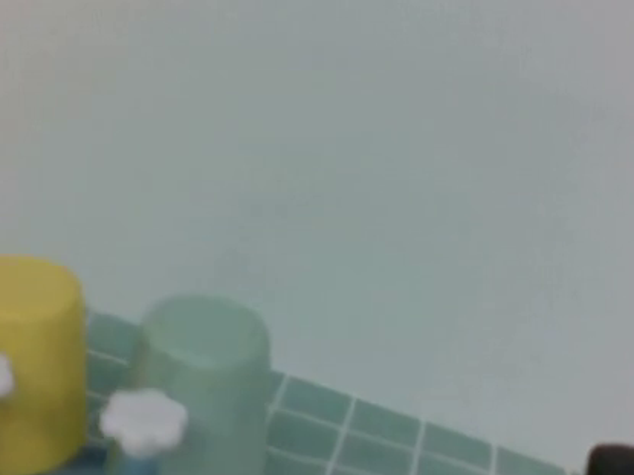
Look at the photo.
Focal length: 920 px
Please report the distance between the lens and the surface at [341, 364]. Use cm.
55.5
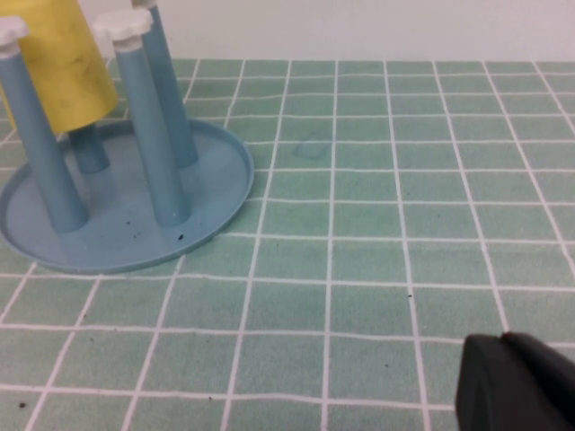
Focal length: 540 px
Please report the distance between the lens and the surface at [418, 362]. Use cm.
26.4
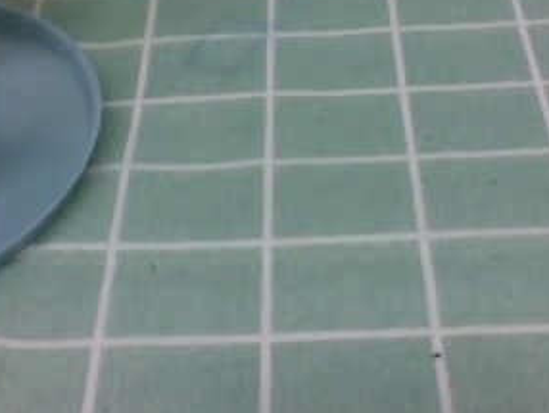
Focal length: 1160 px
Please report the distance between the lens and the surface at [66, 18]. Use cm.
42.2
